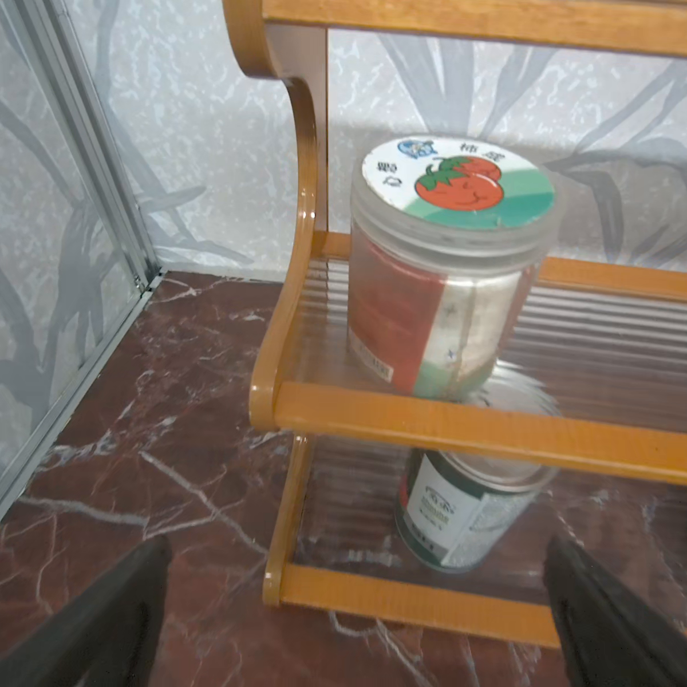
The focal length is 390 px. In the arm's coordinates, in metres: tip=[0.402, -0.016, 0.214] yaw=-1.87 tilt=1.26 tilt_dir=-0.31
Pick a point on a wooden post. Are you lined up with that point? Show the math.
Wooden post: at (287, 522)
Where the gripper would land if it went straight down: (338, 676)
Offset right in the image: about -0.036 m
Offset up in the image: about 0.070 m
Image right, in the arm's axes = (cos(yaw), sin(yaw)) = (cos(-1.87), sin(-1.87)) = (-0.295, -0.956)
Image up, in the arm's axes = (-sin(yaw), cos(yaw)) = (0.956, -0.295)
Move = offset right * image right + offset up * image up = -0.036 * (-0.295, -0.956) + 0.070 * (0.956, -0.295) = (0.078, 0.014) m
Target = tip + move = (0.402, -0.016) + (0.078, 0.014) = (0.480, -0.002) m
Distance to move = sqrt(0.078^2 + 0.014^2) = 0.079 m
Lined up (within 0.02 m)? 0.079 >= 0.02, so no
